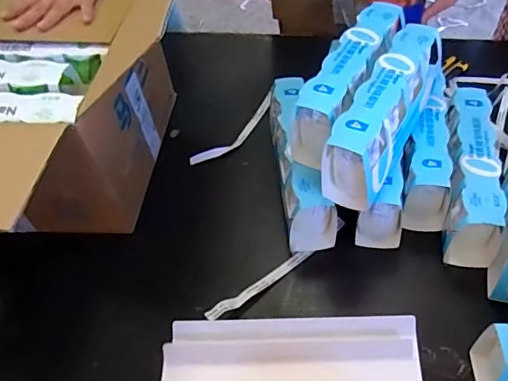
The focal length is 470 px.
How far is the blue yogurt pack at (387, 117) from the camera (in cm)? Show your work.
Endpoints: (427, 25), (336, 204)
True size: about 26.7 cm
Size in pixels = sqrt((427 - 336)^2 + (204 - 25)^2) = 201 px
Depth = focal length * true size / size in pixels = 470 * 26.7 / 201 = 62.4 cm
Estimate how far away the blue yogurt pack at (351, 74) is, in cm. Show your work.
Endpoints: (383, 2), (292, 160)
True size: about 25.6 cm
Size in pixels = sqrt((383 - 292)^2 + (160 - 2)^2) = 182 px
Depth = focal length * true size / size in pixels = 470 * 25.6 / 182 = 66.1 cm
